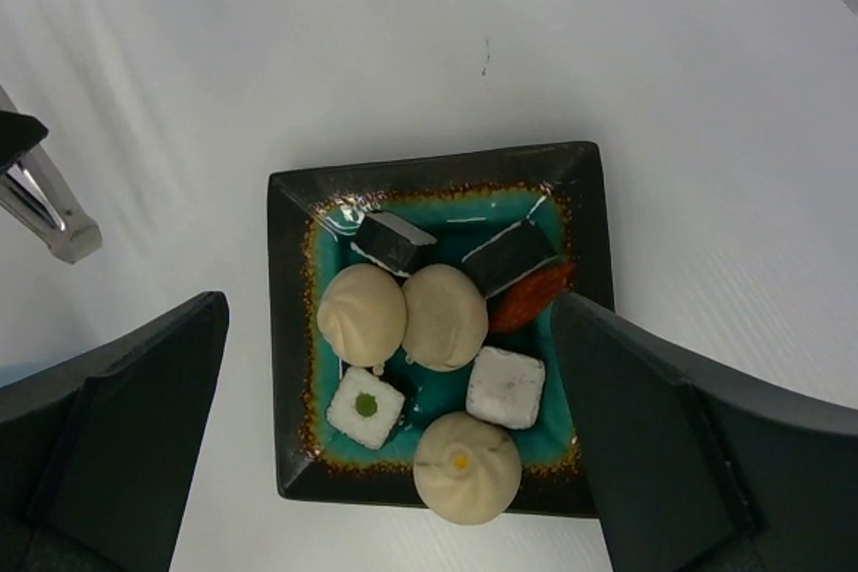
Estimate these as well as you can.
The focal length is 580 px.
in the picture, is the dark plate seen at column 464, row 197 down or up relative to the white cube seen at column 507, row 381?
Answer: up
Does moving the gripper forward 3 cm result in the fingertips passing the white cube seen at column 507, row 381? Yes or no?
Answer: No
Hey, can you tell whether the gripper is left or right of the white cube seen at column 507, row 381 in this picture?
Answer: left
Would shifting the dark plate seen at column 464, row 197 to the right be the way to align it with the stationary gripper? Yes or no?
Answer: No
Would the gripper's fingertips stop short of the dark plate seen at column 464, row 197 on a forward move of 8 cm? Yes or no?
Answer: Yes
